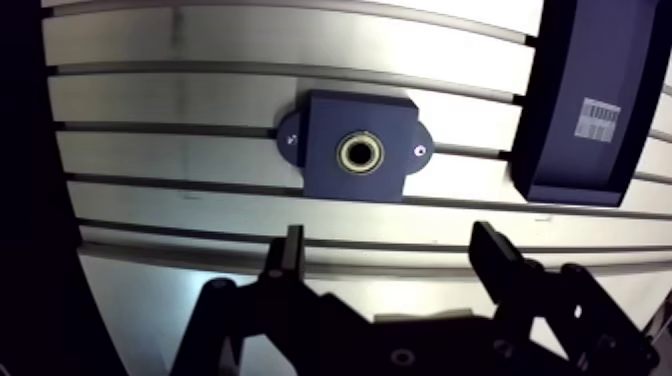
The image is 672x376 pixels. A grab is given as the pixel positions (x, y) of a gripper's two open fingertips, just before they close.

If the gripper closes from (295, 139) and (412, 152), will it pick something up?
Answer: Yes

